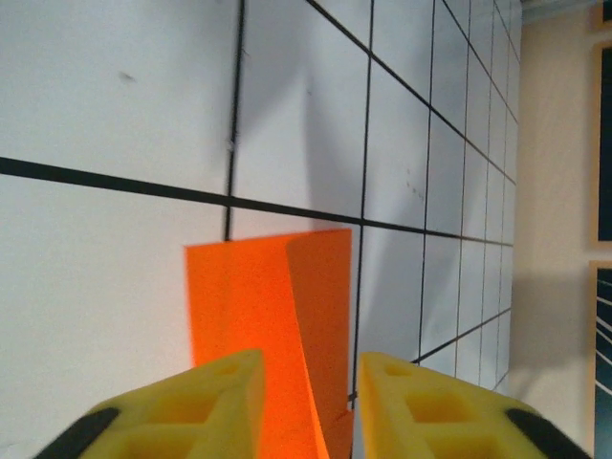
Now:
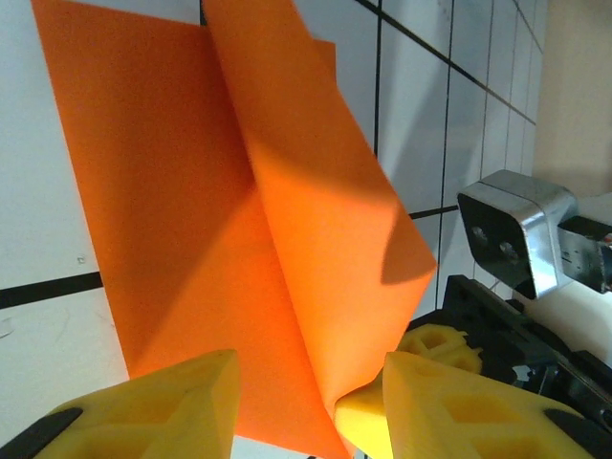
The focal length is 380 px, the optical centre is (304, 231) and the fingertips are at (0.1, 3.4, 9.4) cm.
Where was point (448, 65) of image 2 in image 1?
[423, 234]
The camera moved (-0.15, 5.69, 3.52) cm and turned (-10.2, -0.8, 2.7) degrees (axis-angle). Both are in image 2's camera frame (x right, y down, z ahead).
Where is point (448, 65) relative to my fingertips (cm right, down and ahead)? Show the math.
In image 1: (423, 234)
Lens distortion: small
Corrected for the turn = (423, 234) rotated by (10.2, 0.8, -2.7) degrees = (429, 160)
Shift in y = 160 - 65 = 95 px
Pixels from centre = 160 - 231 = -71 px
Depth = (focal length * move down - pixels from centre * move ahead) / shift = (380 * 5.69 - (-71) * 3.52) / 95 = (2162.2 - (-249.92)) / 95 = 2412.12 / 95 = 25.4 cm
Right of the camera = (x - centre x) * depth / focal length = (448 - 304) * 25.4 / 380 = 9.6 cm
Down from the camera = (y - centre y) * depth / focal length = (65 - 231) * 25.4 / 380 = -11.1 cm
From the fingertips = (right, down, depth) - fingertips = (9.6, -11.1, 25.4) - (0.1, 3.4, 9.4) = (9.5, -14.5, 16.0) cm
Would closing now pinch that exact spot? no
